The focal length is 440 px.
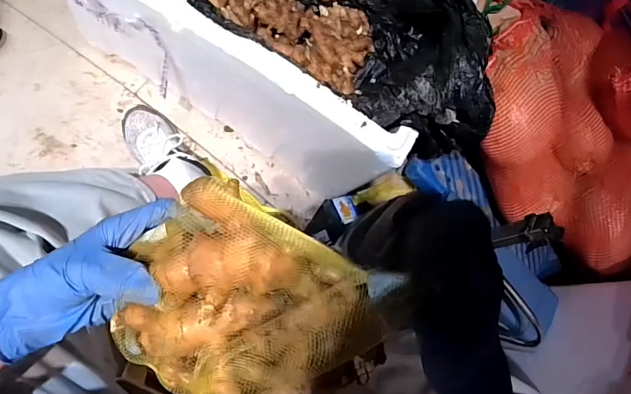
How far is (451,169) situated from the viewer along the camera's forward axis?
763 mm

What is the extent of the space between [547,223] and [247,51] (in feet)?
1.365

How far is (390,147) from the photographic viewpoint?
0.571 m

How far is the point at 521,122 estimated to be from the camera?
22.29 inches

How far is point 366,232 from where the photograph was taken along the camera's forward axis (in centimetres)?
21.6

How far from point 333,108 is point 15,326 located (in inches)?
17.28

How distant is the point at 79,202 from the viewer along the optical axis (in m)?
0.486

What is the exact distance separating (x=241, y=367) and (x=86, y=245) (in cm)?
11.9

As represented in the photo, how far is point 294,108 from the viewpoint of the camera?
589mm

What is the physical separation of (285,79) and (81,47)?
49.5 cm

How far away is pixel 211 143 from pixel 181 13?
1.011 feet

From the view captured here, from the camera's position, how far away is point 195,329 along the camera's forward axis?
8.59 inches

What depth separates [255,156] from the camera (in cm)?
81.4

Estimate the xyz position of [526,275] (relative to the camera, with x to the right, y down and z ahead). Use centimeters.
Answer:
(35.5, 11.2, 65.5)

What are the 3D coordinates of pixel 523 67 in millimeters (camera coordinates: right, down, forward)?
(311, -184, 564)

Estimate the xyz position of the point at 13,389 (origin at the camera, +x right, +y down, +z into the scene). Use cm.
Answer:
(-28.0, 18.7, 31.7)

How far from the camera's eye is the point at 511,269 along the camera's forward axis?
2.165 ft
